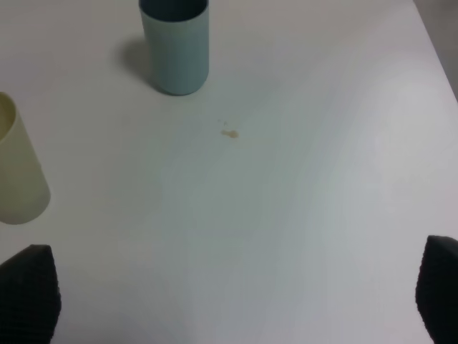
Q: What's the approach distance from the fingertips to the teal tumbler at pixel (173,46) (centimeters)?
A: 34.9 cm
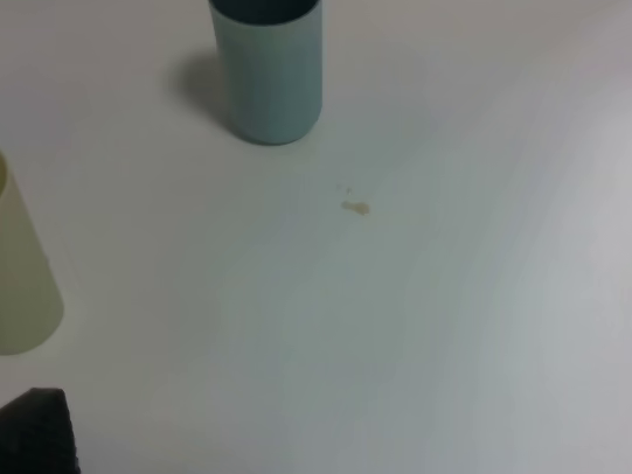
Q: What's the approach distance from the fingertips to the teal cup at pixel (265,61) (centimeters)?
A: 34.7 cm
